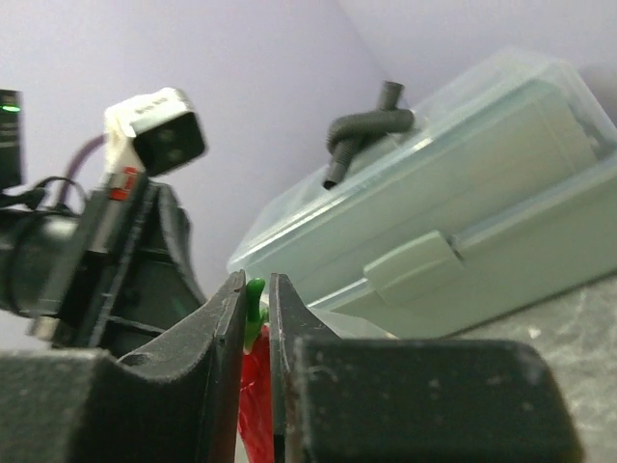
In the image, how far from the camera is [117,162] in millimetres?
218

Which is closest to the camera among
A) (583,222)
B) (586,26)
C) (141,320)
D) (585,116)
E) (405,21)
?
(141,320)

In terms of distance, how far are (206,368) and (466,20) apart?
0.637 m

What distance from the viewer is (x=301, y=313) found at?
101mm

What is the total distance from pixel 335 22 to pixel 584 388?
63.6 centimetres

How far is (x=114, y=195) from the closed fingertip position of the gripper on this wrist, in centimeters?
10.4

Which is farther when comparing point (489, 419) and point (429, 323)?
point (429, 323)

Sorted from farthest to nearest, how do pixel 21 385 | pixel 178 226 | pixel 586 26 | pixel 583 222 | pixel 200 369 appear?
pixel 586 26 → pixel 583 222 → pixel 178 226 → pixel 200 369 → pixel 21 385

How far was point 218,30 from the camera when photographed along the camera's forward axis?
2.112 feet

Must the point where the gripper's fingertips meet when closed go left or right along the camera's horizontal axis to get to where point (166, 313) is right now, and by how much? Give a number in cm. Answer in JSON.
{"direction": "left", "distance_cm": 5.3}

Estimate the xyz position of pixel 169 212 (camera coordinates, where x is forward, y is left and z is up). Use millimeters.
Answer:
(218, 75, 10)

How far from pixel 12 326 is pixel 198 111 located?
0.399m

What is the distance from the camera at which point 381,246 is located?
1.516ft

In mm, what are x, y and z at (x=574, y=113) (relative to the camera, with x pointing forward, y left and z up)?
(370, -225, 101)

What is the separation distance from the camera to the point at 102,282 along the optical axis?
191mm

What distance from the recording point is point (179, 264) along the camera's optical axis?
20.8 cm

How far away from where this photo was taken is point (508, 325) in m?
0.454

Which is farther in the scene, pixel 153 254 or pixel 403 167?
pixel 403 167

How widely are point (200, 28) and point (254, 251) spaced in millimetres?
380

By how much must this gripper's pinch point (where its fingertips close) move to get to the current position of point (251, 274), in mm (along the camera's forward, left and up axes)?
(362, 54, -34)

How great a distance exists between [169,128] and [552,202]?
33.6cm

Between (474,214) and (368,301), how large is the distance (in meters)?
0.142

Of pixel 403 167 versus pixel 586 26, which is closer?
pixel 403 167

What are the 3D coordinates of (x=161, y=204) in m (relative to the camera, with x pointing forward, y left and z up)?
(0.219, 0.079, 0.015)

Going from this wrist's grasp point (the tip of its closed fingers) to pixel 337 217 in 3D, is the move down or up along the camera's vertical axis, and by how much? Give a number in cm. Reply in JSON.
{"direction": "up", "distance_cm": 3.3}

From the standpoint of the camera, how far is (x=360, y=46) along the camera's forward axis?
0.741m

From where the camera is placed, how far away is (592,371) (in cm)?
36.1
